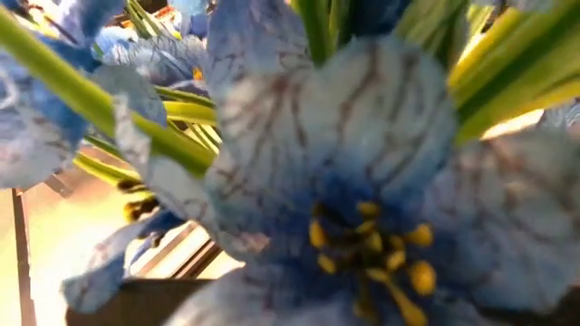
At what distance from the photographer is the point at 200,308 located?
0.036 metres

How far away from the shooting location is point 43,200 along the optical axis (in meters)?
2.375

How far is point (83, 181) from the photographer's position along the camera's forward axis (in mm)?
2384

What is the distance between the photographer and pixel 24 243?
2021 mm

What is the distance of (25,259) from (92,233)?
478mm

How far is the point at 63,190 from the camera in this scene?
2.369 metres

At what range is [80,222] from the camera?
199.3 cm

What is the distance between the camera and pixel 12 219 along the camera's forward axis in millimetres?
2279

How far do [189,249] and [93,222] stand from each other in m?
1.998

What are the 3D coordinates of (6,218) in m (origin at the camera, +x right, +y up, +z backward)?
(-2.281, -0.423, -2.320)

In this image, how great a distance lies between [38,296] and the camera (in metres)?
1.617

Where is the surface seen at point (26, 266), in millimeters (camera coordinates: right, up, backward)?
(-1688, -642, -1844)

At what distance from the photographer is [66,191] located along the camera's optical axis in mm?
2363

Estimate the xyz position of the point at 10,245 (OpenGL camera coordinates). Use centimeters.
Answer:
(-197.7, -56.2, -203.7)
